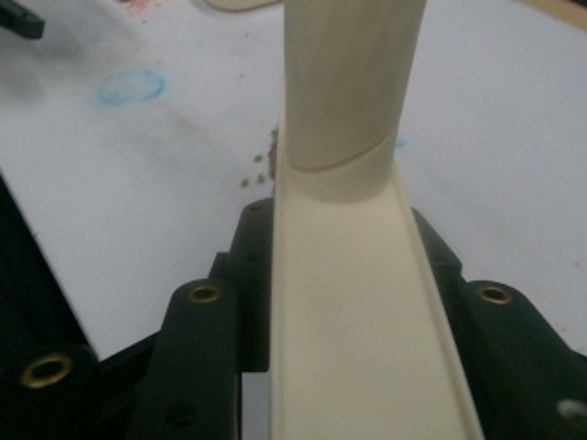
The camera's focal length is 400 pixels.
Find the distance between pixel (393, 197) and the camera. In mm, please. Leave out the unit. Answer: 94
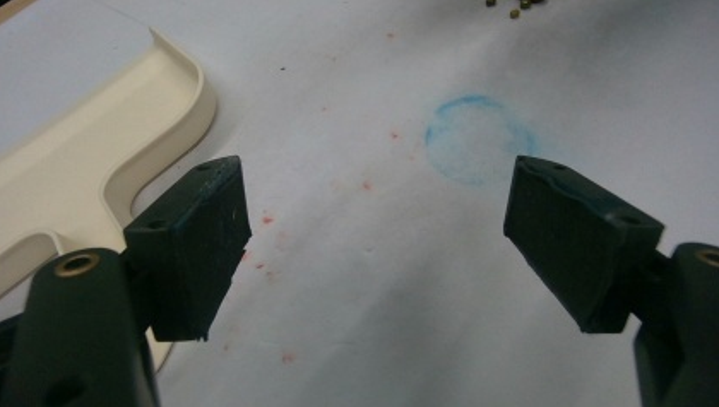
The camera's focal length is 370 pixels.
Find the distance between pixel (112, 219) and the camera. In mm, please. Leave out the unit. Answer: 152
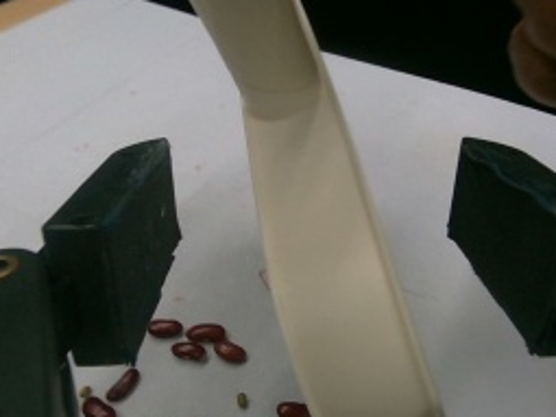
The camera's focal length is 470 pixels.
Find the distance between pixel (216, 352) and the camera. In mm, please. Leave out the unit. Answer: 214
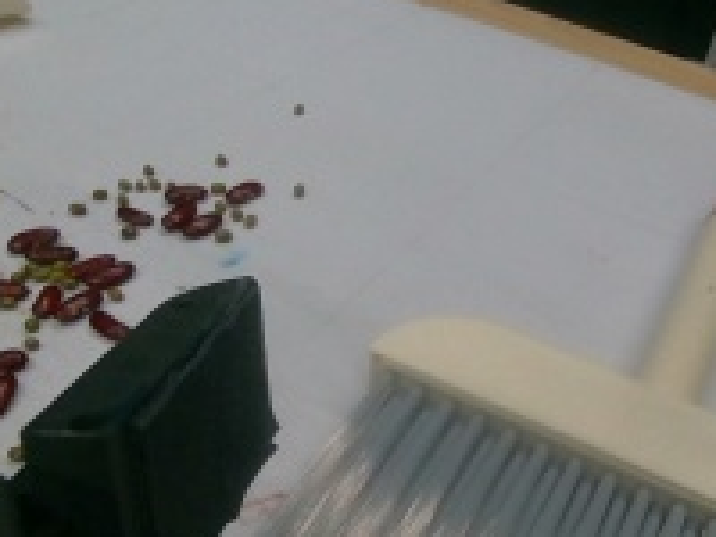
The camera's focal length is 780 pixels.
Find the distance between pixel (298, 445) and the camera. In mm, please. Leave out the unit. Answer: 224
